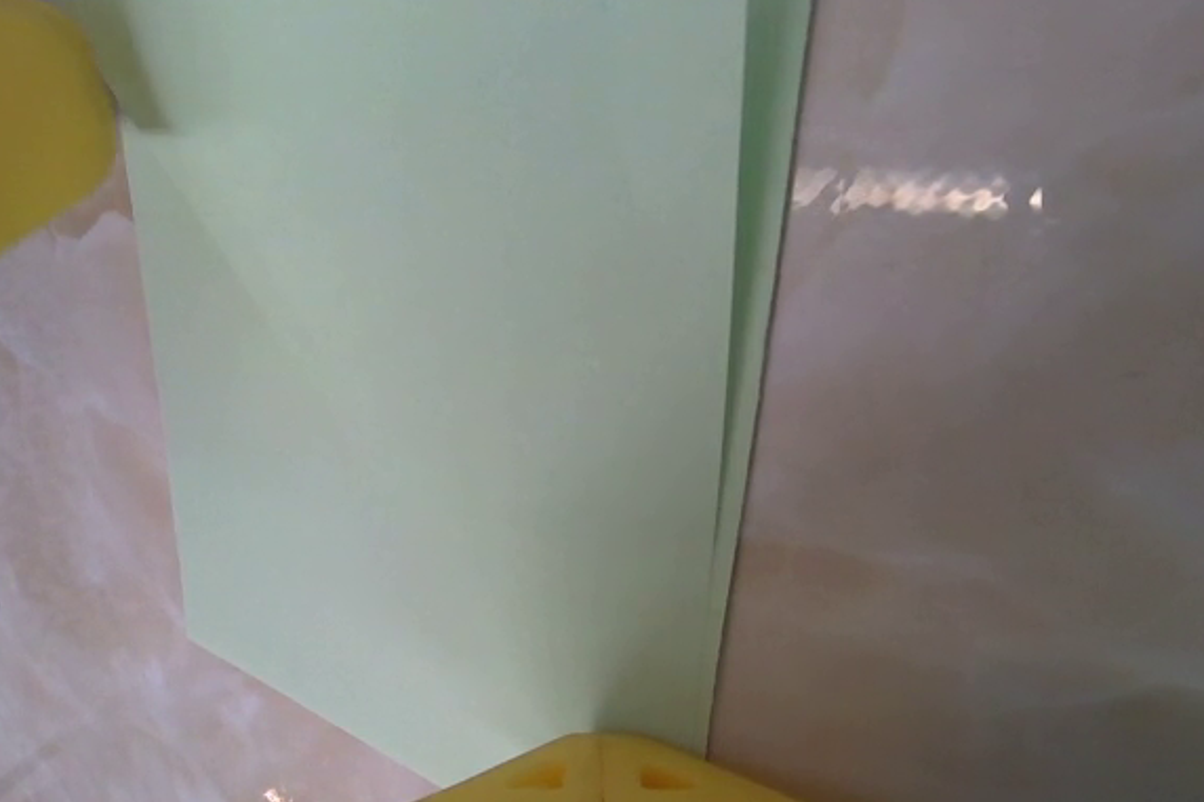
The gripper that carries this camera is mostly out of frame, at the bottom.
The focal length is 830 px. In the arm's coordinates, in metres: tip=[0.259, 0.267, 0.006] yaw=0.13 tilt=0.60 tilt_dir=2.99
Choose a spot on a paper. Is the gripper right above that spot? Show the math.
Paper: pixel (457, 331)
Spot straight below the gripper: (610, 778)
Error right in the picture ≈ -0.018 m
Error up in the picture ≈ 0.049 m
Picture right, in the arm's axes = (cos(yaw), sin(yaw)) = (cos(0.13), sin(0.13)) = (0.992, 0.130)
Picture up, in the arm's axes = (-sin(yaw), cos(yaw)) = (-0.130, 0.992)
Move = error right · picture right + error up · picture up = -0.018 · (0.992, 0.130) + 0.049 · (-0.130, 0.992) = (-0.024, 0.046) m
Goal = tip + move = (0.259, 0.267) + (-0.024, 0.046) = (0.235, 0.313) m
Length of the move = √((-0.024)² + 0.046²) = 0.052 m
Lined up (within 0.02 m)? 0.052 ≥ 0.02, so no
